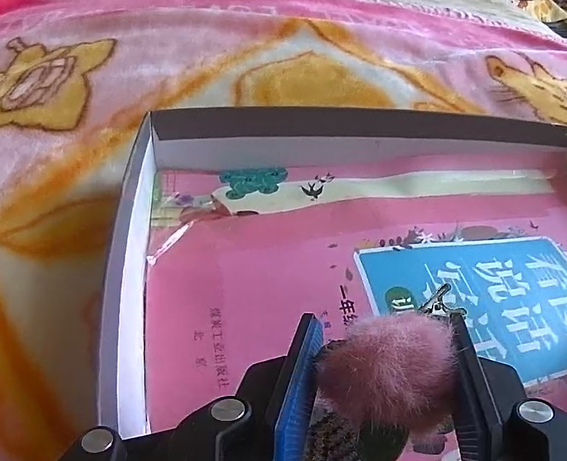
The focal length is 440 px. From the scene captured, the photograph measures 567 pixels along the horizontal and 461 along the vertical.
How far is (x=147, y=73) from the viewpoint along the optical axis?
331 mm

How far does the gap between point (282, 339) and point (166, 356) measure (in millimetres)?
46

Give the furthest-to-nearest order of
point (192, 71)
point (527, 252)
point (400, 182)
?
point (192, 71) → point (400, 182) → point (527, 252)

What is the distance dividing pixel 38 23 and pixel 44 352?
0.428 metres

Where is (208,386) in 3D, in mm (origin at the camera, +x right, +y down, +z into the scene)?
(-29, 56, 152)

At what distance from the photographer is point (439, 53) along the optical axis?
1.438ft

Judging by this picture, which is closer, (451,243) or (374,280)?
(374,280)

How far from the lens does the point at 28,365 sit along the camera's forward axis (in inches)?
5.82

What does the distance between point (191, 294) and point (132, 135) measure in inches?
5.30

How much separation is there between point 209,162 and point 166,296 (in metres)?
0.088

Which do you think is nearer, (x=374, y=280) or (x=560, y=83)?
(x=374, y=280)

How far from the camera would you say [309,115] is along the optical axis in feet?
0.773

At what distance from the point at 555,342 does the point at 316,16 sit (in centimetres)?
43.4

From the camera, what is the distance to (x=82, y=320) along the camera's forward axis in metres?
0.167

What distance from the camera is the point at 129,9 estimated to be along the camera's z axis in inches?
16.90

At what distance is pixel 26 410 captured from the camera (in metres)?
0.135

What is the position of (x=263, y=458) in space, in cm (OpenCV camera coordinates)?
(-0.5, 4.0, 7.1)

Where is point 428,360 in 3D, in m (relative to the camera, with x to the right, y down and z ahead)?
(0.032, 0.030, 0.093)

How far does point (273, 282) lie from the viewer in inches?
7.42

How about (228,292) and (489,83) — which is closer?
(228,292)

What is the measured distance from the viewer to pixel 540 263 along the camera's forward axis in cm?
20.3

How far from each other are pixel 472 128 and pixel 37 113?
304 millimetres

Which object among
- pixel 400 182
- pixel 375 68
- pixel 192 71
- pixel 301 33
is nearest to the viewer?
pixel 400 182
